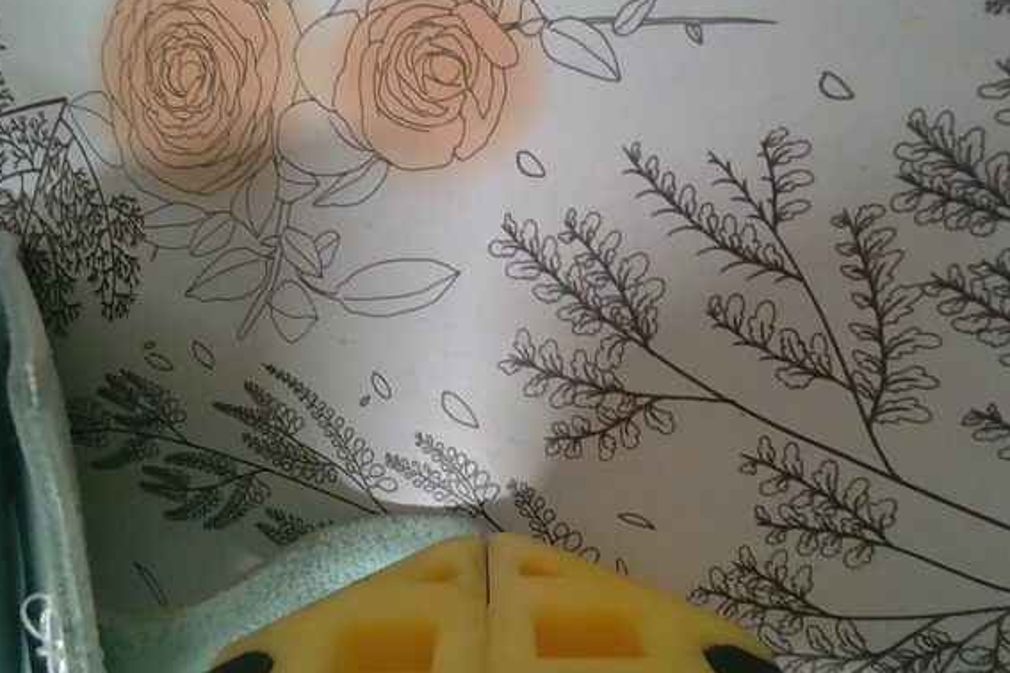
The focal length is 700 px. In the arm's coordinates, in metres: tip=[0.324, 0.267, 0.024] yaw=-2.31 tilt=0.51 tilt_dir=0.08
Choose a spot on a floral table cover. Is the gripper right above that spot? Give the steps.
Floral table cover: at (592, 216)
Where the gripper would land: (511, 538)
Error right in the picture ≈ 0.012 m
Error up in the picture ≈ 0.048 m
Picture right, in the arm's axes = (cos(yaw), sin(yaw)) = (cos(-2.31), sin(-2.31)) = (-0.674, -0.739)
Picture up, in the arm's axes = (-sin(yaw), cos(yaw)) = (0.739, -0.674)
Move = error right * picture right + error up * picture up = 0.012 * (-0.674, -0.739) + 0.048 * (0.739, -0.674) = (0.027, -0.041) m
Goal = tip + move = (0.324, 0.267) + (0.027, -0.041) = (0.351, 0.226) m
Distance to move = sqrt(0.027^2 + (-0.041)^2) = 0.049 m
Lined up (within 0.02 m)? 0.049 >= 0.02, so no
